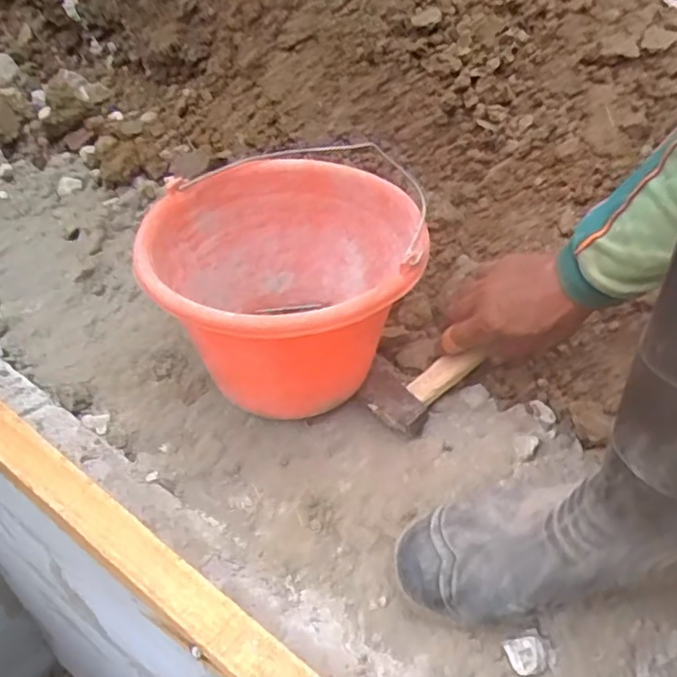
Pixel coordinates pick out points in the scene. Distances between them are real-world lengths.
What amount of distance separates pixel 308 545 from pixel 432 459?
0.138 metres

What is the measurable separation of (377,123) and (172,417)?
43.3cm

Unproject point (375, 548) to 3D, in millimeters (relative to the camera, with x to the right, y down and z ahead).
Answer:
(32, 178, 557)

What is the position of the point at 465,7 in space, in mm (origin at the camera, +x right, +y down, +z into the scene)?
(160, -415, 825)

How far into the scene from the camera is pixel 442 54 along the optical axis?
0.811 metres

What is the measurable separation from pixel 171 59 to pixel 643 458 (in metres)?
0.812

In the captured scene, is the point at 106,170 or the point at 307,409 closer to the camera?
the point at 307,409

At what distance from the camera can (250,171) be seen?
641 millimetres

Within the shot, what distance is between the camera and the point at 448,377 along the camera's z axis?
2.091ft

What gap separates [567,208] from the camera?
721 mm

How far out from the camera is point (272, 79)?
33.00 inches

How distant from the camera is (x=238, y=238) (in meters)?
0.669

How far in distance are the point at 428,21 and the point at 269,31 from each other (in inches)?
8.11

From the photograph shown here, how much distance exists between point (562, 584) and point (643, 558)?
2.35 inches

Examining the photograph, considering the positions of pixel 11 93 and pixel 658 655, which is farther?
pixel 11 93

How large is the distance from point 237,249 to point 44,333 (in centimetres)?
23.0

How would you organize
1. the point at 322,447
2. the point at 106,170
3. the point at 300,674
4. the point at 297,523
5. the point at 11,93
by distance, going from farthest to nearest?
the point at 11,93 > the point at 106,170 > the point at 322,447 > the point at 297,523 > the point at 300,674

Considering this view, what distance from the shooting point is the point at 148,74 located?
0.953 metres

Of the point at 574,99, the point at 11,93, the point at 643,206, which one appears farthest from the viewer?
the point at 11,93

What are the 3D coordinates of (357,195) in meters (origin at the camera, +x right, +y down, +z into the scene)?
(0.019, -0.140, 0.642)

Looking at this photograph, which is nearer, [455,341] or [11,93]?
[455,341]

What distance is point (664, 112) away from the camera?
2.335ft

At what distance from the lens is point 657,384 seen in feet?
1.180
